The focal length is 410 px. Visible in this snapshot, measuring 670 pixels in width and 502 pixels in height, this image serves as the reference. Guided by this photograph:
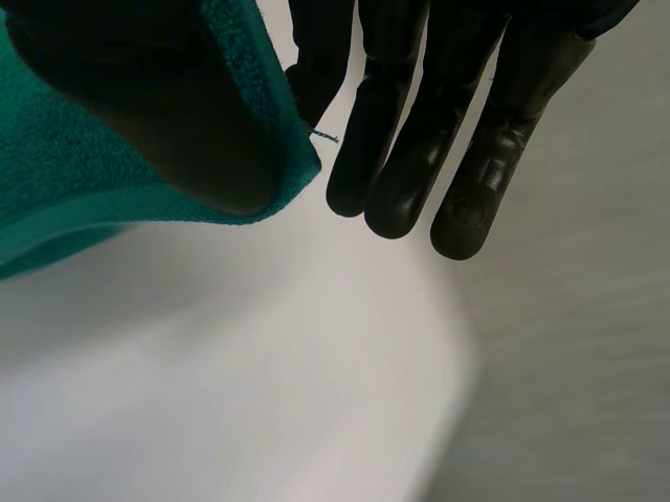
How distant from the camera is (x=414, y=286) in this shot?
0.652 m

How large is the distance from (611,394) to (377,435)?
1.199 feet

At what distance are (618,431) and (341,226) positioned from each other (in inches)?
19.65

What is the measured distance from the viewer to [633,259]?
522 millimetres

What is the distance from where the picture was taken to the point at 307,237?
0.469m

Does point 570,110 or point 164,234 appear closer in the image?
point 164,234

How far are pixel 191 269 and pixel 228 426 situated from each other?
0.125 metres

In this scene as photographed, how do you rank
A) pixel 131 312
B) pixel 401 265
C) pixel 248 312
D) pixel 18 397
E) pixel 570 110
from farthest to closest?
pixel 401 265
pixel 570 110
pixel 248 312
pixel 131 312
pixel 18 397

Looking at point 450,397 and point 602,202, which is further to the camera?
point 450,397

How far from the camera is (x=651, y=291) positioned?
0.522 m

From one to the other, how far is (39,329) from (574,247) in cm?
59.0

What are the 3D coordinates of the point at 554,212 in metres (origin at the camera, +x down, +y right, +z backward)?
(-0.047, 0.301, -0.553)

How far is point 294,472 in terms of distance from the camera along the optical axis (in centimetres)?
35.2

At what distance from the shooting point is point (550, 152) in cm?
53.6

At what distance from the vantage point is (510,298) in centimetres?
61.4

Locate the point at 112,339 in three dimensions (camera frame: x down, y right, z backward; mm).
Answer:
(59, -141, -265)

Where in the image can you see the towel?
(84, 199)

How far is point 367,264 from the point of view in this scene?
559 mm
